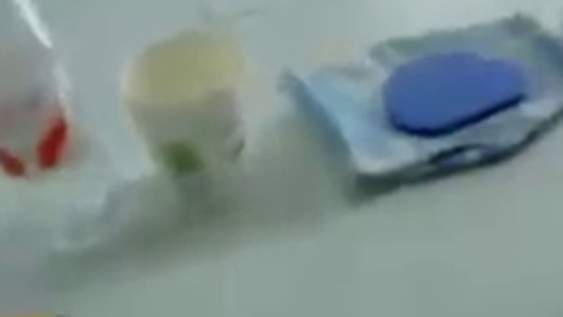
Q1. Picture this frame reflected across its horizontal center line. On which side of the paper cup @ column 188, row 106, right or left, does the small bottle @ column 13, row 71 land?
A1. Left

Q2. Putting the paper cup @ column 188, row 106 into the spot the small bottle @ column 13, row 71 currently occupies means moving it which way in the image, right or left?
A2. Left

